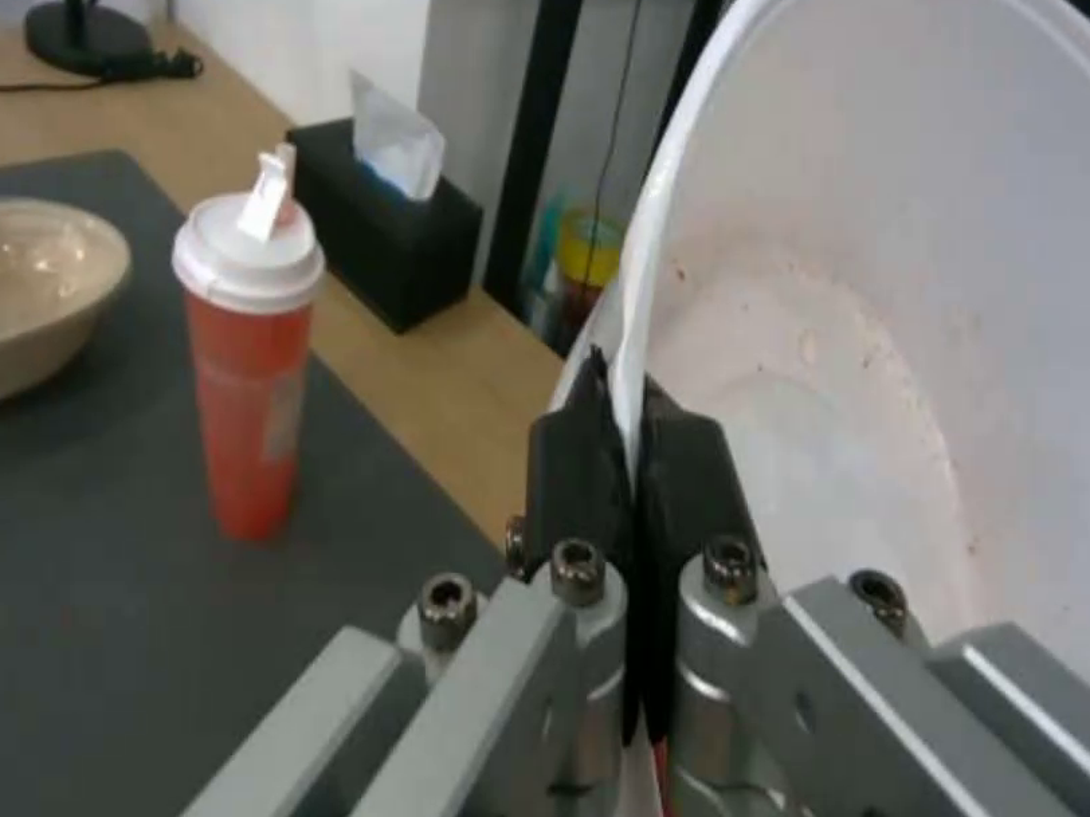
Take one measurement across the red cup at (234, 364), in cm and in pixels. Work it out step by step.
True span ≈ 18.5 cm
Edges: (215, 515), (251, 238)
Span in the image = √((251 - 215)² + (515 - 238)²) = 279 px
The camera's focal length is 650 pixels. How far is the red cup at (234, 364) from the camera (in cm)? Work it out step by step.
Distance = focal length × true span / span in the image = 650 × 18.5 / 279 = 43.1 cm
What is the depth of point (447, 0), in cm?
79.9
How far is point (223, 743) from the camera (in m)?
0.42
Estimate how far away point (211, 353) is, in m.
0.41
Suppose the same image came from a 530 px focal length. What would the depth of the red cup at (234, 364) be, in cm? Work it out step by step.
Distance = focal length × true span / span in the image = 530 × 18.5 / 279 = 35.1 cm
